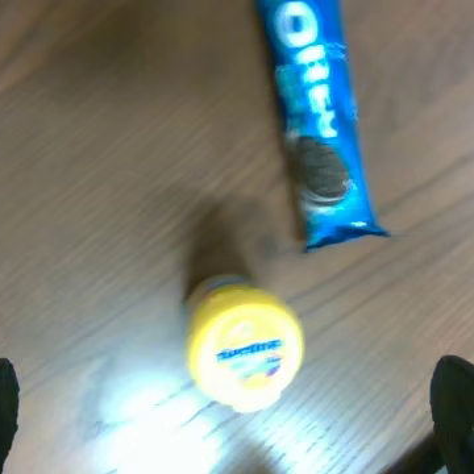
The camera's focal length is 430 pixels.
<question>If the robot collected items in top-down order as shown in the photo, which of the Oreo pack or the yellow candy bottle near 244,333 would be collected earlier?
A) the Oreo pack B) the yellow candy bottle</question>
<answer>A) the Oreo pack</answer>
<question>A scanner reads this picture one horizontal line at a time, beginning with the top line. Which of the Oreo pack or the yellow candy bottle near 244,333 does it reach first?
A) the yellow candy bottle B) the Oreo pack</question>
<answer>B) the Oreo pack</answer>
